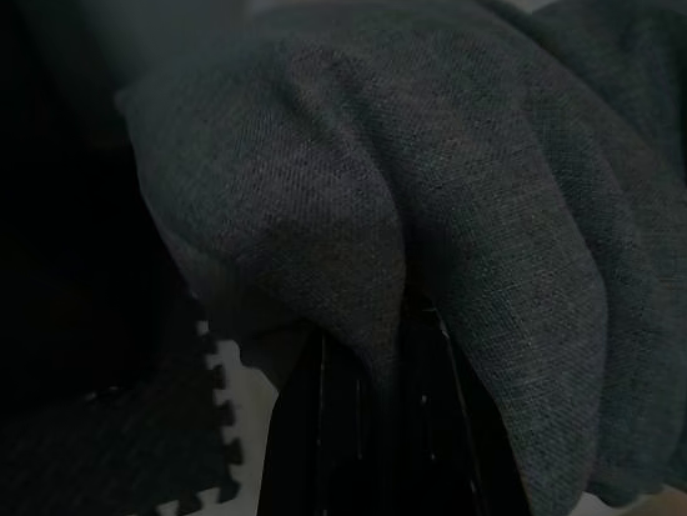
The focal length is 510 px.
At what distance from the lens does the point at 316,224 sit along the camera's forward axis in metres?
0.082

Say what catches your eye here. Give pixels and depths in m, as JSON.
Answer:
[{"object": "grey fabric", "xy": [457, 200], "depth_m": 0.091}]

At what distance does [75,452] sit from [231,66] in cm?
56.6

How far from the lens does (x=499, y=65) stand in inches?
4.25

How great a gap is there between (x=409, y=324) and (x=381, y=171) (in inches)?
1.10

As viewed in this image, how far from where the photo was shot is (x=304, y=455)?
6.8 cm

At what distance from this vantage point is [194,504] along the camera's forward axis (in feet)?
1.859

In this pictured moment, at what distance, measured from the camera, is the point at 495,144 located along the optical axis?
97 millimetres

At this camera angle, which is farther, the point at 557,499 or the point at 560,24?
the point at 560,24

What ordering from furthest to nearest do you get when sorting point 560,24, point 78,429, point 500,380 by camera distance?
point 78,429 → point 560,24 → point 500,380

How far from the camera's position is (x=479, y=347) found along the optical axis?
92mm

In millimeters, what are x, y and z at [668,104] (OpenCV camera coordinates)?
(89, -42, 138)

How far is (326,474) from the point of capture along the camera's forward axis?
6.6cm

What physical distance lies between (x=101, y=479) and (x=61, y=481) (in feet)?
0.129

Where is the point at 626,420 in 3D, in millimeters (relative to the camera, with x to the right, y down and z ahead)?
(60, 34, 108)

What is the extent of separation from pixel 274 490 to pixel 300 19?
0.100 metres

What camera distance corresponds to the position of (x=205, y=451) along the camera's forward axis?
0.577m

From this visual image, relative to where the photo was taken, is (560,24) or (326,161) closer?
(326,161)
